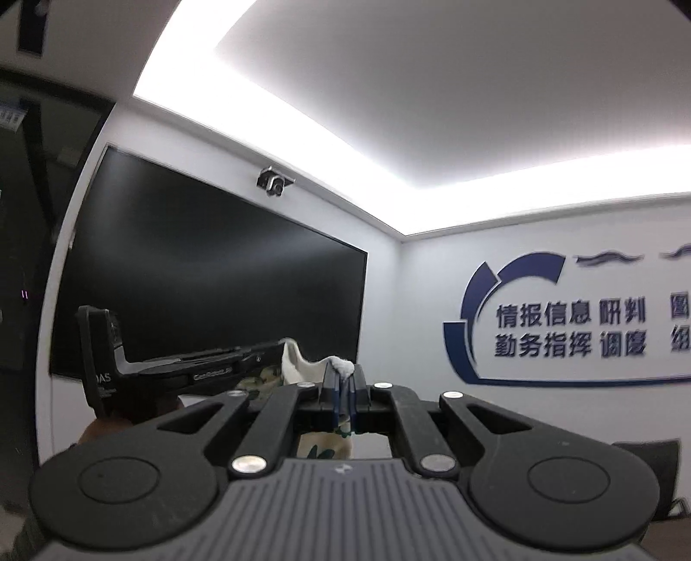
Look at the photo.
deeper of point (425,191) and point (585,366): point (425,191)
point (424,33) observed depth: 4.1 feet
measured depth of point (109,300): 4.7 feet
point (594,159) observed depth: 6.1 feet
